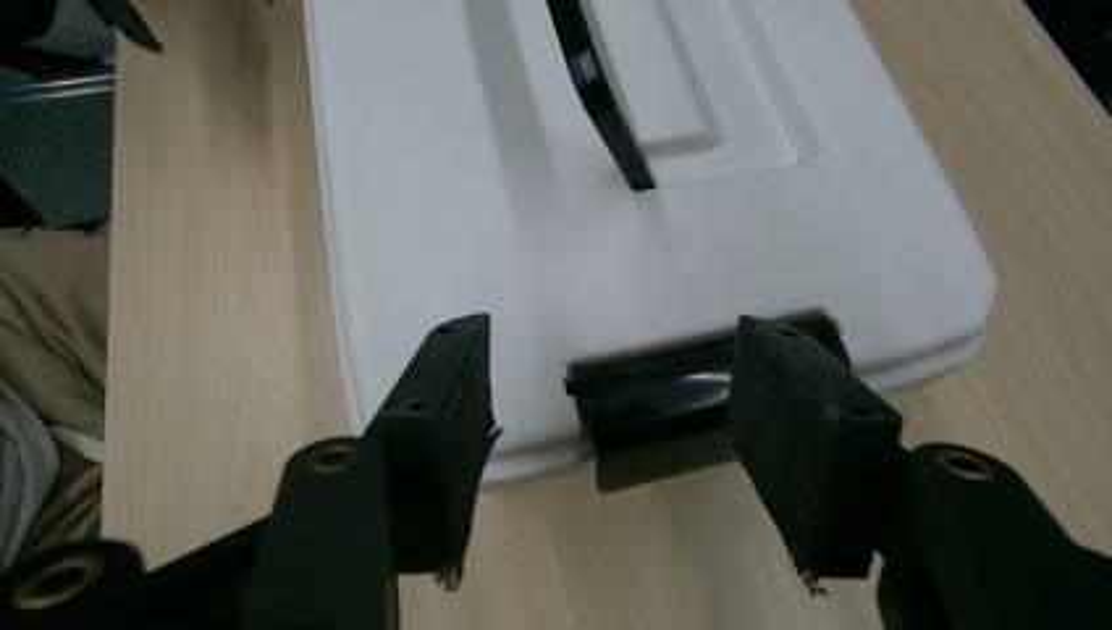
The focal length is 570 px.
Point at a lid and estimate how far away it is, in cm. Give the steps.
Pixel: (525, 198)
Edges: (330, 251), (951, 187)
Span in pixels = √((951 − 330)² + (251 − 187)²) = 624 px
Physical span ≈ 17.7 cm
Distance = focal length × physical span ÷ span in pixels = 570 × 17.7 ÷ 624 = 16.2 cm
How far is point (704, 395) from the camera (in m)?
0.14
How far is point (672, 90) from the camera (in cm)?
18.2
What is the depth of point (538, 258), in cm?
15.3
